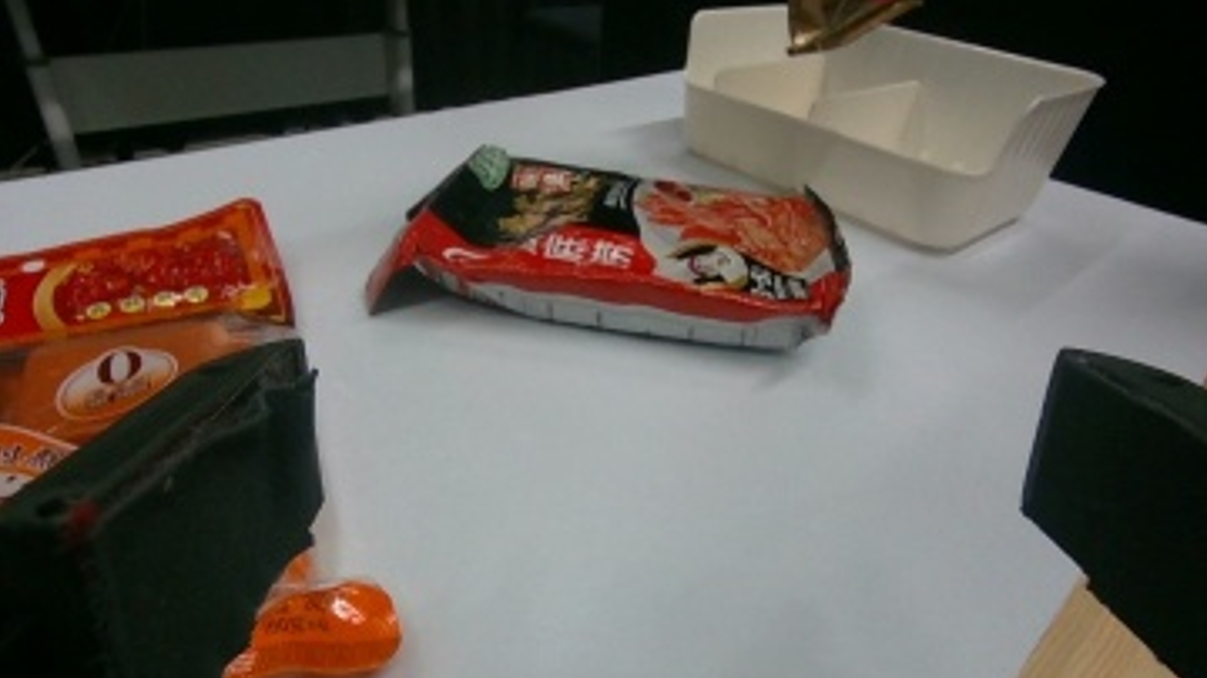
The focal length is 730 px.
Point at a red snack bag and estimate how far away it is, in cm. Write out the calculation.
Position in the image: (601, 250)
Edges: (407, 227), (850, 270)
Size in the image = sqrt((850 - 407)^2 + (270 - 227)^2) = 445 px
Actual size: about 19.8 cm
Distance = focal length * actual size / size in the image = 730 * 19.8 / 445 = 32.5 cm
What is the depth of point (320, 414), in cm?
26.3
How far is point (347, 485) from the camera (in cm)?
23.6
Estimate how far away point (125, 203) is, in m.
0.388
